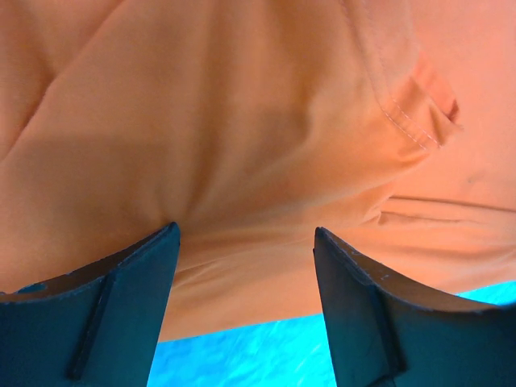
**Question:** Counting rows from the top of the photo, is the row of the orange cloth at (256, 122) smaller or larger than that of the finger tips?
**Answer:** Smaller

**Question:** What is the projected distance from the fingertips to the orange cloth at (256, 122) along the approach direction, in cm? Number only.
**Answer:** 2.9

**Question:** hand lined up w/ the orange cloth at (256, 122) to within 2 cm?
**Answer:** No

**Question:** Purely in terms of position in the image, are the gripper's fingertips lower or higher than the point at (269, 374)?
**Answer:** Higher

